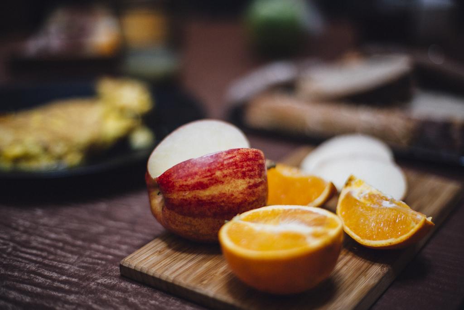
Is the apple @ (205, 179)'s width bigger than 9.5 centimetres?
A) Yes
B) No
B
Determine whether the fruit slice @ (282, 247) is narrower than 3 centimetres.
A) No
B) Yes
A
Looking at this photo, what's the depth of the apple @ (205, 179)?
A) 18.6 centimetres
B) 39.1 centimetres
B
